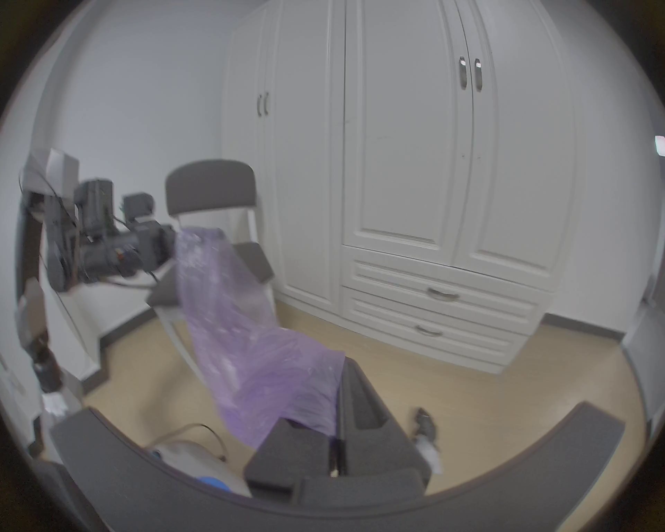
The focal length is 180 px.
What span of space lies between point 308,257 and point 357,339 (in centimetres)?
45.5

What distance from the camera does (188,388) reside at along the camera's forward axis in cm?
52.1

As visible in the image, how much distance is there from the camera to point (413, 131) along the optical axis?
42.0 cm

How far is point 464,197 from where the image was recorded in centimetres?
42.6

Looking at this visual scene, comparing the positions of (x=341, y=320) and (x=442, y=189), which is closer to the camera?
(x=442, y=189)

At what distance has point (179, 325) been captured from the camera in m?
0.825

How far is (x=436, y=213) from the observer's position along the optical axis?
1.596ft

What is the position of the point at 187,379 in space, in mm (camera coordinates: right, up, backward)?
(-620, -483, -557)

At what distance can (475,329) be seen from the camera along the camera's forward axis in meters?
0.536

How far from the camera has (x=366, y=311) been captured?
0.770 metres

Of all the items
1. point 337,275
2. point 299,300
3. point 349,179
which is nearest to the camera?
point 349,179

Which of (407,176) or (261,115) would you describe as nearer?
(407,176)

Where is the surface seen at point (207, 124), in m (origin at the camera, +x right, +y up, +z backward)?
(-0.716, 0.812, -0.724)

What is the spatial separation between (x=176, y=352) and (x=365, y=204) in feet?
3.617

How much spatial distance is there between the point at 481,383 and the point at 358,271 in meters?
0.725

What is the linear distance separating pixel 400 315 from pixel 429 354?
245mm

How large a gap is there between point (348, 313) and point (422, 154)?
2.284 feet

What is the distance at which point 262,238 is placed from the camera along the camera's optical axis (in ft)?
3.058

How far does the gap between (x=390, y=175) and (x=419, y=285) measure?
0.382 metres

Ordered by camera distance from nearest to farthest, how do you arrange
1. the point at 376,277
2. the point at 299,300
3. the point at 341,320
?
the point at 376,277 → the point at 341,320 → the point at 299,300

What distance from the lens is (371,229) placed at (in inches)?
24.26

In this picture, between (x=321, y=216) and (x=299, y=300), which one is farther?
(x=299, y=300)

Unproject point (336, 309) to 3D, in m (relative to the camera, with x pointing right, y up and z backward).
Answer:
(0.023, -0.206, -0.854)
